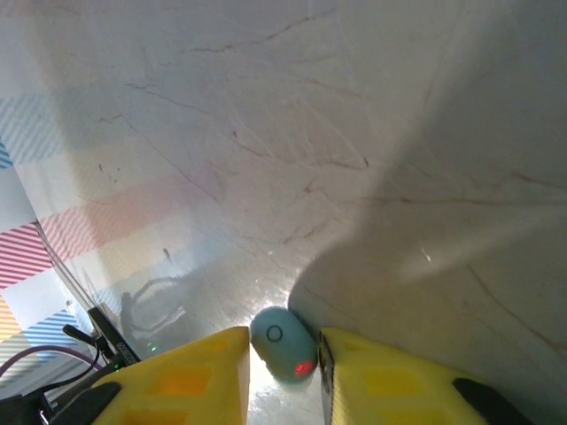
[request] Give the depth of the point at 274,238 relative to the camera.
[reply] Roughly 9.3 cm.
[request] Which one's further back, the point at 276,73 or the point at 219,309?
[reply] The point at 219,309.
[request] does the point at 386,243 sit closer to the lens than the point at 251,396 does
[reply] Yes.
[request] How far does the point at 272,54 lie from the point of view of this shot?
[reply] Roughly 6.9 cm.
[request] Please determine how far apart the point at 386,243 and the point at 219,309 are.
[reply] Roughly 9.0 cm.
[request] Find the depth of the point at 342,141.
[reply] Roughly 6.5 cm.
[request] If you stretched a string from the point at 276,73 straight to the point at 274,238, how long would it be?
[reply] Roughly 4.2 cm.
